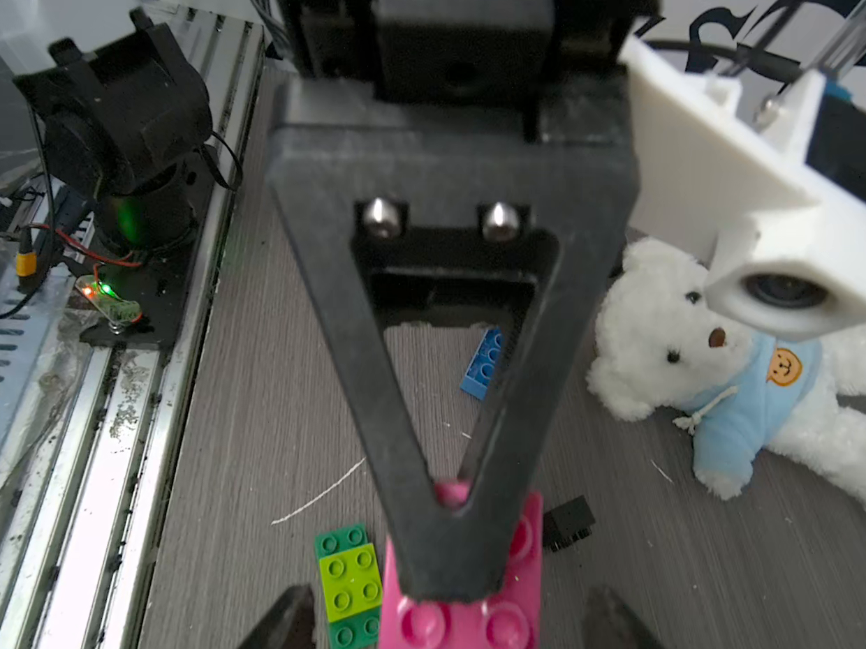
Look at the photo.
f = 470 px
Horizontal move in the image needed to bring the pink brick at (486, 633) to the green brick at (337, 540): left.
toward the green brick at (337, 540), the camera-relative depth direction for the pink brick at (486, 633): farther
